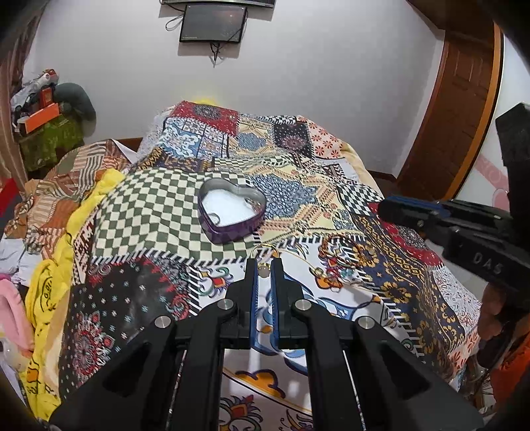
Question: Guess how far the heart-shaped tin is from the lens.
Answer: roughly 25.4 centimeters

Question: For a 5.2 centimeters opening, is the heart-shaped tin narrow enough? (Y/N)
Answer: N

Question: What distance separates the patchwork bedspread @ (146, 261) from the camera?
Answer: roughly 19.9 centimeters

